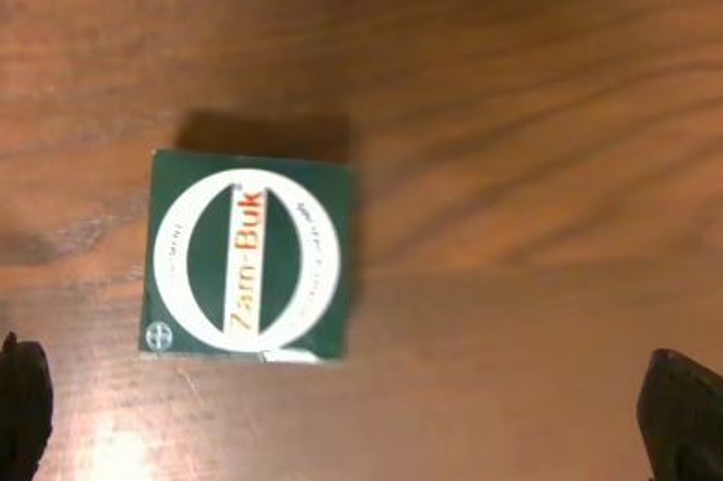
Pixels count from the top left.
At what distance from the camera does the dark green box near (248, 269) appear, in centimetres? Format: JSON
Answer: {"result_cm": 18.4}
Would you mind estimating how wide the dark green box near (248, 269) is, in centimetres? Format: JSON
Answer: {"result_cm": 6.1}
